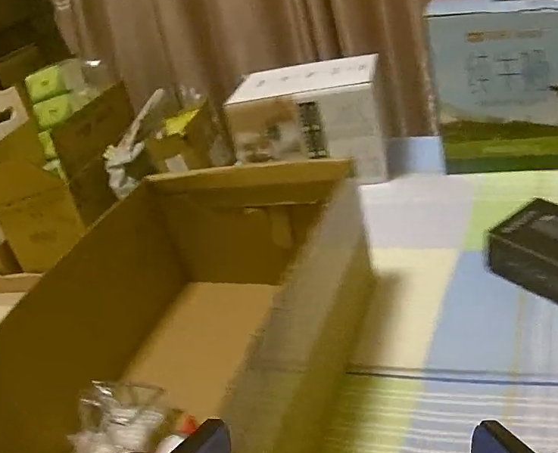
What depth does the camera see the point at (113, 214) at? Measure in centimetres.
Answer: 50.7
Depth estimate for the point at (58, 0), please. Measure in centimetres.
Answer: 188.4
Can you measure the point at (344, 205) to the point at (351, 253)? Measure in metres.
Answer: 0.041
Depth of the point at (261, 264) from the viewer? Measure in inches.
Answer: 22.0
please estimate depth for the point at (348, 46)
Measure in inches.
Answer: 61.5
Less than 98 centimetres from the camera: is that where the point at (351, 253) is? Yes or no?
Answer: Yes.
